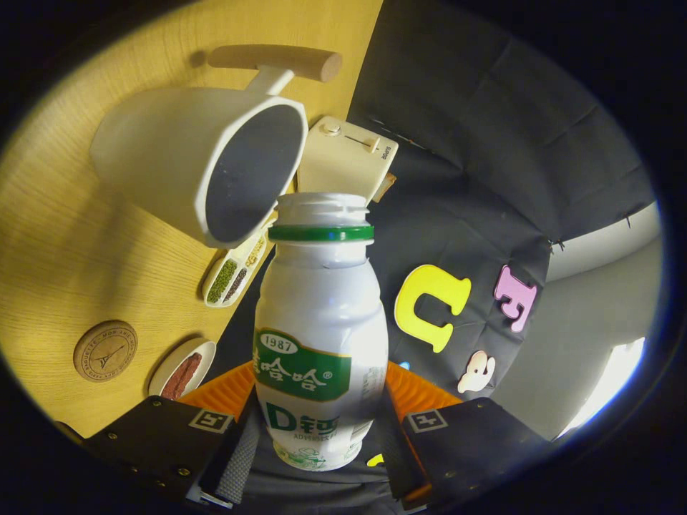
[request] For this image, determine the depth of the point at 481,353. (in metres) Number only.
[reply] 0.872
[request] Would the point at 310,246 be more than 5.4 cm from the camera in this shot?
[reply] yep
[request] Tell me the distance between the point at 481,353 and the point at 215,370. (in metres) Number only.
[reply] 1.112
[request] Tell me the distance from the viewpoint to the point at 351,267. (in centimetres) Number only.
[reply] 8.1
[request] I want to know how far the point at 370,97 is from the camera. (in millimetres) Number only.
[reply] 855
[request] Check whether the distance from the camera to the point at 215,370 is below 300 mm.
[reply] nope
